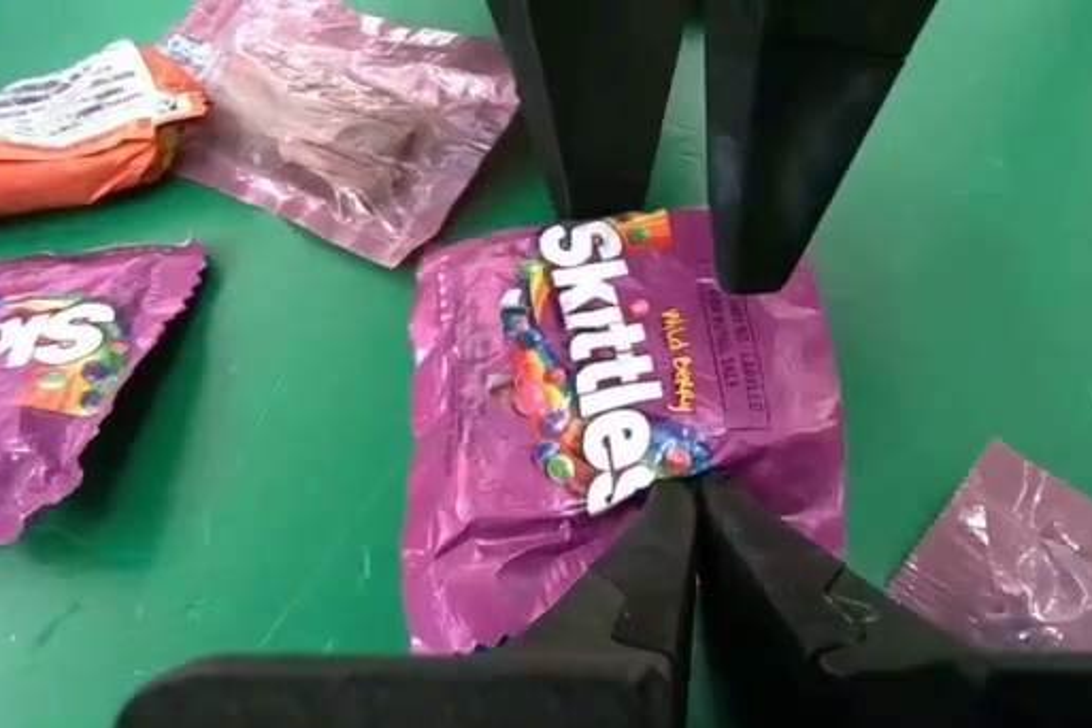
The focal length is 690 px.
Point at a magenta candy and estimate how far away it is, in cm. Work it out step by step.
Position in the image: (682, 371)
Edges: (417, 450), (837, 395)
Span in the image = √((837 - 417)² + (450 - 395)²) = 424 px
Real span ≈ 6.3 cm
Distance from the camera = focal length · real span / span in the image = 690 · 6.3 / 424 = 10.3 cm
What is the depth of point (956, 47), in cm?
14.6
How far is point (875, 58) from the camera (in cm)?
9.1
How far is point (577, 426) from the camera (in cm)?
10.2
